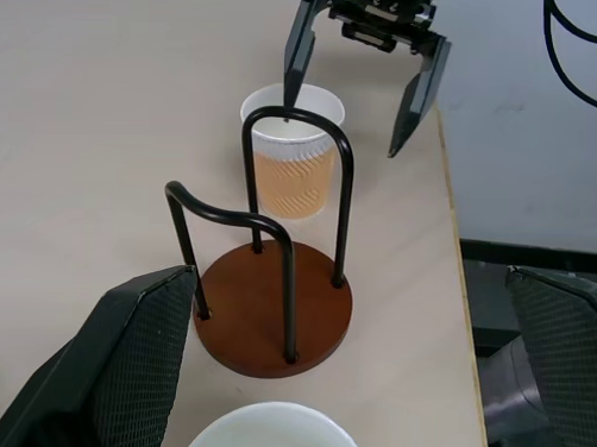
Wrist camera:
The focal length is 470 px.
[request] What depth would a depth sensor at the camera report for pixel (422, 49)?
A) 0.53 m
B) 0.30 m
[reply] B)
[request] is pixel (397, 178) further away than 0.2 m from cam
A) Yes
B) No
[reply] A)
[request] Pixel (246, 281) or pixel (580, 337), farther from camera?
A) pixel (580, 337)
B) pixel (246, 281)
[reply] B)
